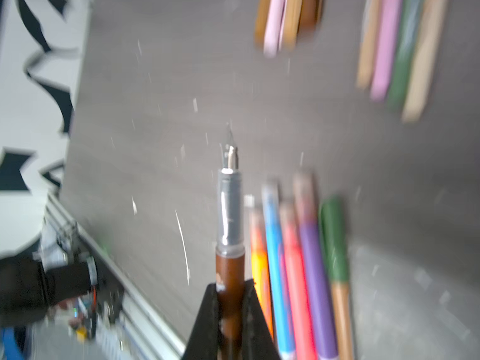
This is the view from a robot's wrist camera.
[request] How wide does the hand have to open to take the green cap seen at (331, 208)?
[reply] 1.7 cm
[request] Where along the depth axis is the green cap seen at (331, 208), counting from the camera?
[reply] 16.0 cm
